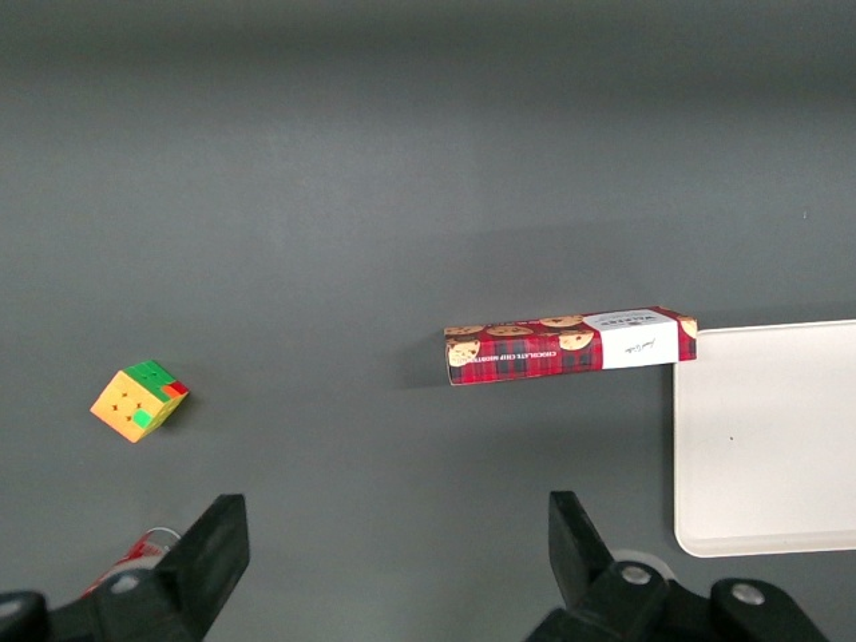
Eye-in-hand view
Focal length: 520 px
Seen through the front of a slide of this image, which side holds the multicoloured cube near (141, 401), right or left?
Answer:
left
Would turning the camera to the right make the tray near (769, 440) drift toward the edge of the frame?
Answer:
no
